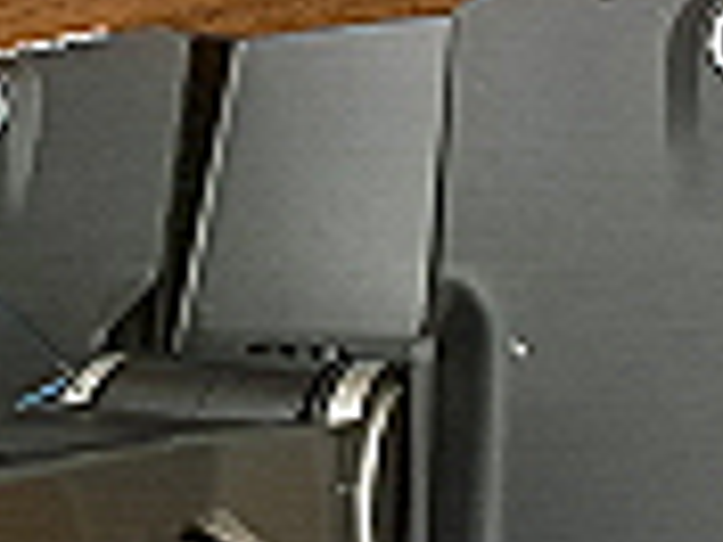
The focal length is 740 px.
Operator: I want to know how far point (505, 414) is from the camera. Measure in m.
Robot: 0.392
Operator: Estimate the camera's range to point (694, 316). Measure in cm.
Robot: 37.6
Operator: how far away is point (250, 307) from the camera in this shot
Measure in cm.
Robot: 50.9
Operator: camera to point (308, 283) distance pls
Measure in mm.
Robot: 497
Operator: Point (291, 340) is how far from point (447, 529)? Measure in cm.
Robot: 16.8
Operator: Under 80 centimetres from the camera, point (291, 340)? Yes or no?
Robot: yes
